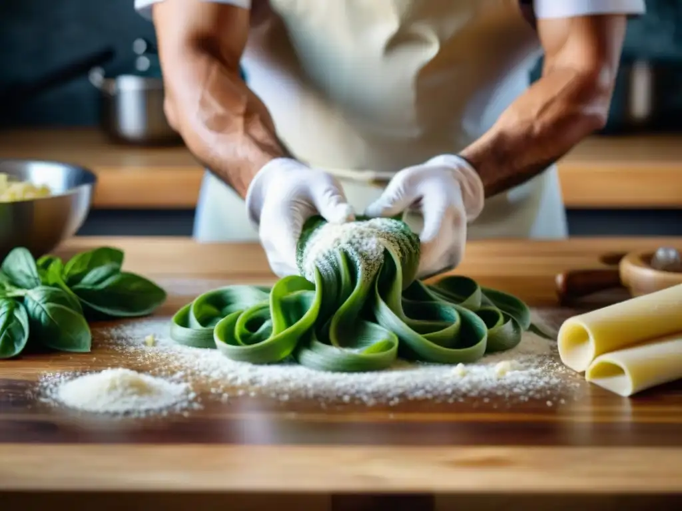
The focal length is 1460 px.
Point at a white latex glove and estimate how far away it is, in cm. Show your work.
Position in the image: (437, 207)
Endpoints: (431, 159), (443, 271)
Apparent size = sqrt((443 - 431)**2 + (271 - 159)**2) = 113 px
True size ~ 10.5 cm
Distance from the camera = focal length * true size / apparent size = 1460 * 10.5 / 113 = 135.7 cm
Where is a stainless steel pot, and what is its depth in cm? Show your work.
Position in the image: (134, 109)
Endpoints: (92, 68), (175, 144)
Apparent size = sqrt((175 - 92)**2 + (144 - 68)**2) = 113 px
True size ~ 17.0 cm
Distance from the camera = focal length * true size / apparent size = 1460 * 17.0 / 113 = 219.6 cm
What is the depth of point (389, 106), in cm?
164.3
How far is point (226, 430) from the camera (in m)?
1.085
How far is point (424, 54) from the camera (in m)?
1.616
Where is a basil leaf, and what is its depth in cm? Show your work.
Position in the image: (121, 295)
Endpoints: (76, 294), (165, 296)
Apparent size = sqrt((165 - 76)**2 + (296 - 294)**2) = 89 px
True size ~ 8.2 cm
Distance from the camera = focal length * true size / apparent size = 1460 * 8.2 / 89 = 134.5 cm
